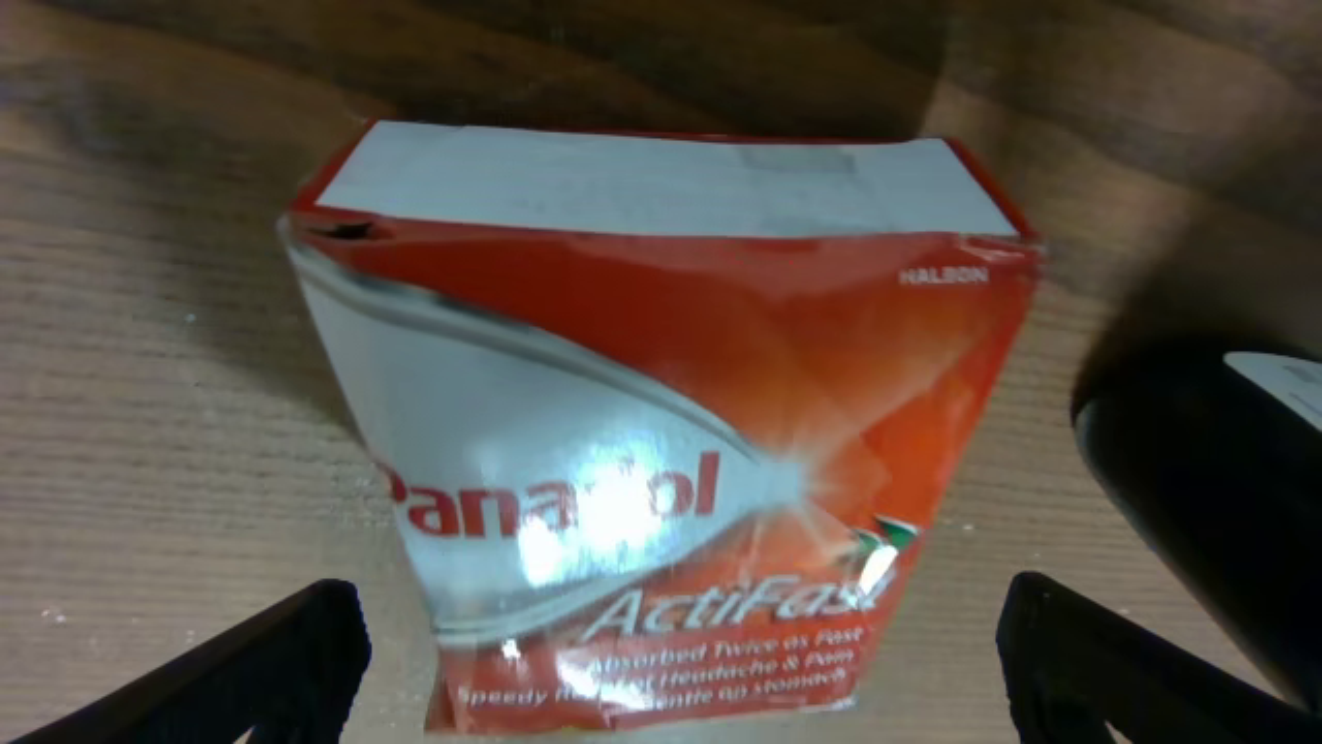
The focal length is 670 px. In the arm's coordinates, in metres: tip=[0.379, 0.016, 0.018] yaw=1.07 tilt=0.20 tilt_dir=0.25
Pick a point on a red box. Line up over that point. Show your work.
Red box: pixel (662, 414)
Where the gripper would land: (660, 610)
Gap right in the image ≈ -0.001 m
Gap up in the image ≈ 0.042 m
Image right, in the arm's axes = (cos(yaw), sin(yaw)) = (cos(1.07), sin(1.07)) = (0.480, 0.877)
Image up, in the arm's axes = (-sin(yaw), cos(yaw)) = (-0.877, 0.480)
Move = gap right × image right + gap up × image up = -0.001 × (0.480, 0.877) + 0.042 × (-0.877, 0.480) = (-0.037, 0.019) m
Target = tip + move = (0.379, 0.016) + (-0.037, 0.019) = (0.342, 0.035) m
Distance to move = √((-0.037)² + 0.019²) = 0.042 m
Already lined up (within 0.02 m)? 0.042 ≥ 0.02, so no
